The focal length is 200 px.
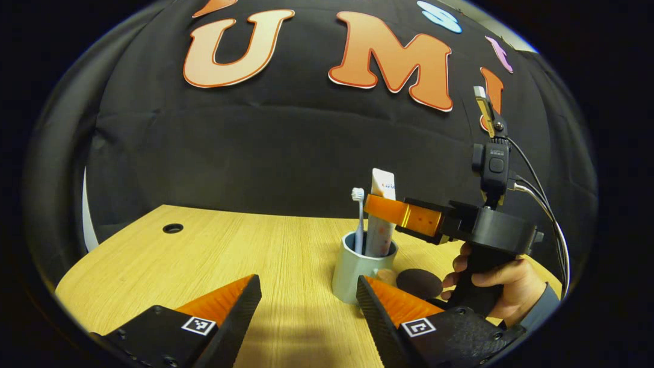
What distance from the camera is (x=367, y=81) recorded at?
0.423m

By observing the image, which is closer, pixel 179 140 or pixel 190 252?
pixel 190 252

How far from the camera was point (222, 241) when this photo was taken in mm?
369

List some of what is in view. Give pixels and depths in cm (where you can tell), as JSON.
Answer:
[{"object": "pale cup", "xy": [354, 279]}, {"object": "dark round coaster", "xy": [419, 282], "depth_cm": 29.2}, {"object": "wooden desktop", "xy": [226, 258], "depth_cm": 31.5}, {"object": "white toothpaste tube", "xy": [384, 187], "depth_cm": 22.8}, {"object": "white toothbrush", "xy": [360, 238], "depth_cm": 27.1}]

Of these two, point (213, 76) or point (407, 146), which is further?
point (407, 146)

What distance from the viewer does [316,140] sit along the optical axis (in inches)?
18.62

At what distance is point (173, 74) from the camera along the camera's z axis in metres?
0.328

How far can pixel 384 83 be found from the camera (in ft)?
1.412

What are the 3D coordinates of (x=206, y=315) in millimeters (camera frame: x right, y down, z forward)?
(-64, 81, 65)

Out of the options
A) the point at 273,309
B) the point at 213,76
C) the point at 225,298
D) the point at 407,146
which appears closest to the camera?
the point at 225,298

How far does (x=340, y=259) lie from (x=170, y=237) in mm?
401

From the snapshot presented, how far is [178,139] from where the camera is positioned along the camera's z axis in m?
0.413

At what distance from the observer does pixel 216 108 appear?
0.401m

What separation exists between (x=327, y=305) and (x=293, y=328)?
72 millimetres

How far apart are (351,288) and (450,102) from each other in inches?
24.27

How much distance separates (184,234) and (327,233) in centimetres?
36.7

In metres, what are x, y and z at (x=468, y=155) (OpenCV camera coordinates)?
(0.508, -0.122, 0.546)

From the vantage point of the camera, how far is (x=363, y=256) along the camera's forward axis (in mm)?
218
